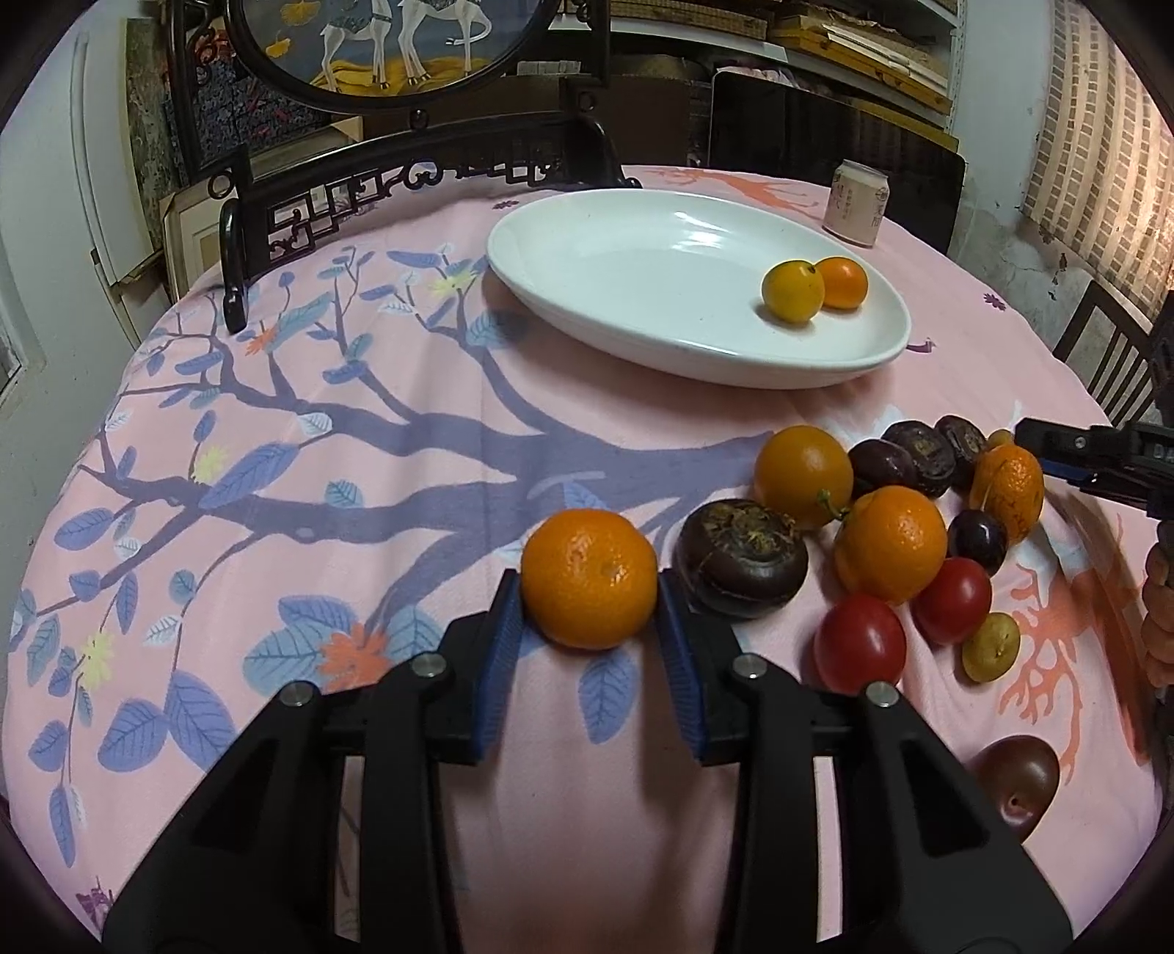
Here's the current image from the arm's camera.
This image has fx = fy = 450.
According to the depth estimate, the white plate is ten inches from the camera.
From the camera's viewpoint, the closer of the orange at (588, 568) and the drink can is the orange.
